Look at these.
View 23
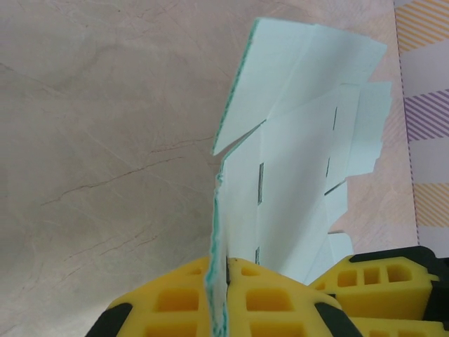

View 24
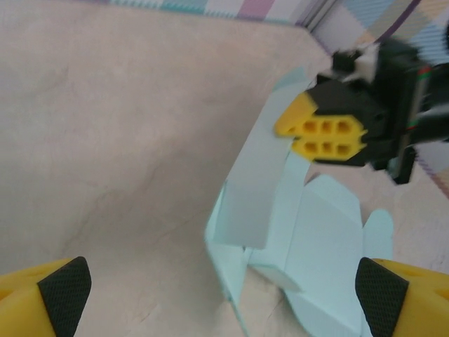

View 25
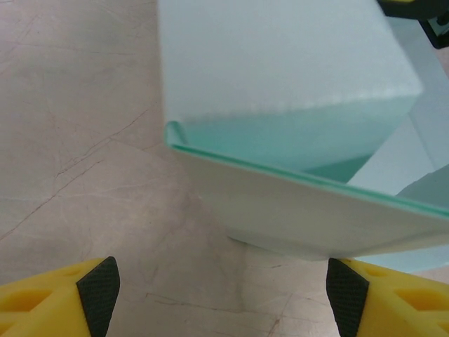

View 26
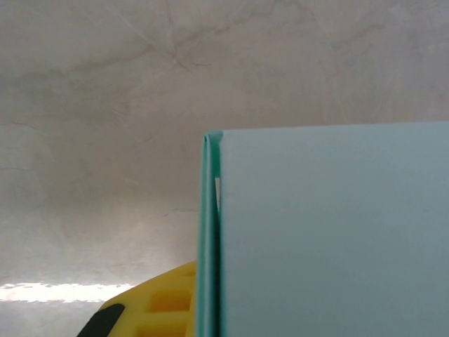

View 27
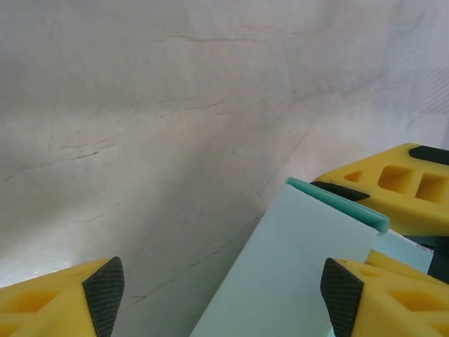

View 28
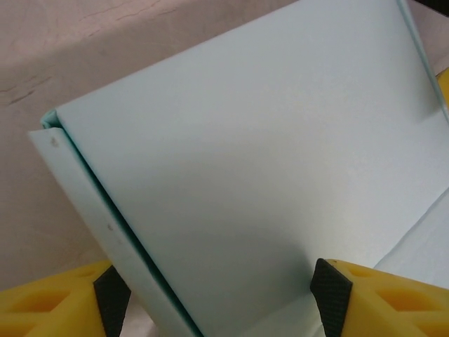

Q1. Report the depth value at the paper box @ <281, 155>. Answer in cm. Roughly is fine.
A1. 10

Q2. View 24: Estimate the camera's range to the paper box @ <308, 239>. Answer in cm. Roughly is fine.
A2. 31

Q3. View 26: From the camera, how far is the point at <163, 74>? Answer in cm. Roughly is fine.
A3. 11

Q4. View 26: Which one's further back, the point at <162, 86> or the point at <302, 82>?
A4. point at <302, 82>

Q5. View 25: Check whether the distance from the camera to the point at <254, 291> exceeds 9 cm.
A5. Yes.

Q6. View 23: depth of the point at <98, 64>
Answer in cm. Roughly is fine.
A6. 13

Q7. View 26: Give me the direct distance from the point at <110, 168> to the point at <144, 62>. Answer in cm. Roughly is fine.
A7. 4

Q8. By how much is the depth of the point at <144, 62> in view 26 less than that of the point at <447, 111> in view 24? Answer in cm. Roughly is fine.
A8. 8

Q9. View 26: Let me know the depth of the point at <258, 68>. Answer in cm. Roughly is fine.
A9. 13

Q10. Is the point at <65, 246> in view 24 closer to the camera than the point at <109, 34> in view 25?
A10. No.

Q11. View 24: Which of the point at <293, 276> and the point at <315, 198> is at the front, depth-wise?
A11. point at <293, 276>

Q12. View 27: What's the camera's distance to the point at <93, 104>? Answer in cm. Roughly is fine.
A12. 11

